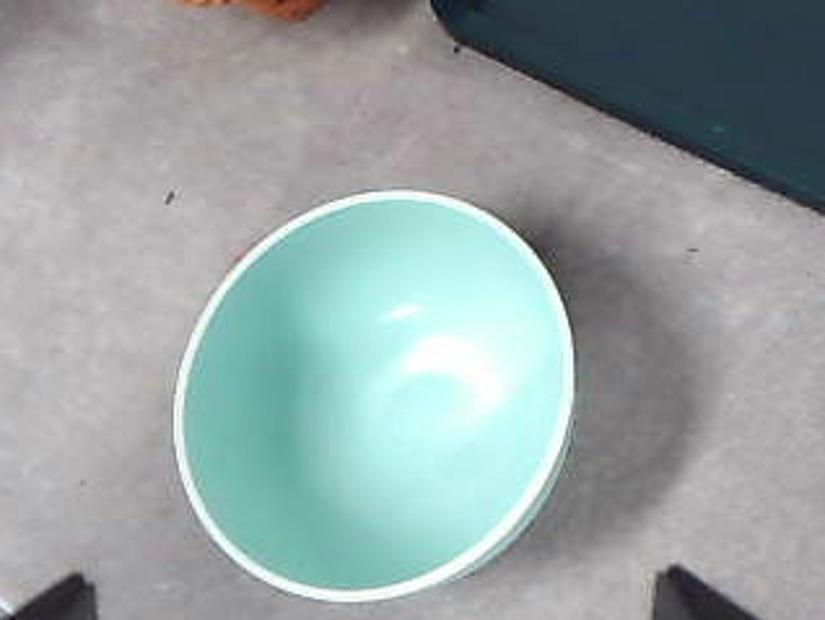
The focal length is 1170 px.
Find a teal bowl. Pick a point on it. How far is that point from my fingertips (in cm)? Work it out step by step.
Where the fingertips would meet: pixel (380, 609), depth ~ 12.3 cm
Teal bowl: pixel (369, 416), depth ~ 37.8 cm
Forward = object depth - fingertip depth = 37.8 - 12.3 = 25.5 cm
Right of the fingertips ~ -0.1 cm
Down from the fingertips ~ -0.1 cm
Straight-line distance = sqrt(forward**2 + right**2 + down**2) = sqrt(25.5**2 + (-0.1)**2 + (-0.1)**2) = 25.5 cm
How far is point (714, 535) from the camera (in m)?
0.329
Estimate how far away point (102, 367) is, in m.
0.429
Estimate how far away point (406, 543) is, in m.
0.349
